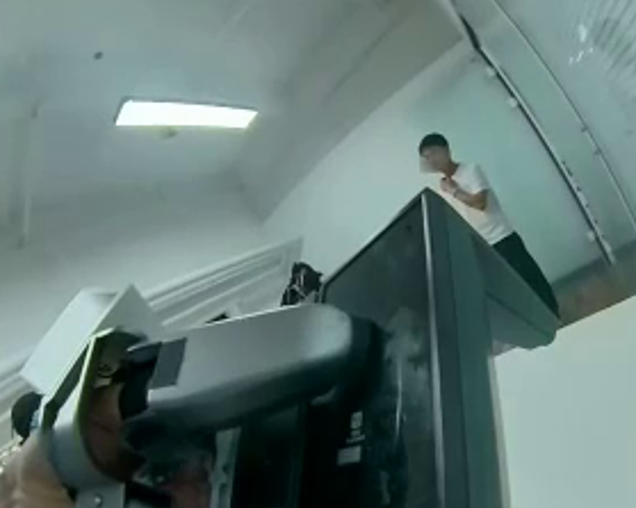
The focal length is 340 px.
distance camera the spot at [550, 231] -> approximately 298.8 centimeters
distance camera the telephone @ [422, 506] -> approximately 7.4 centimeters
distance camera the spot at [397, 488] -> approximately 8.2 centimeters
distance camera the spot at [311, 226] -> approximately 442.0 centimeters
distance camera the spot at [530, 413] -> approximately 56.8 centimeters
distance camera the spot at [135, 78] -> approximately 276.9 centimeters
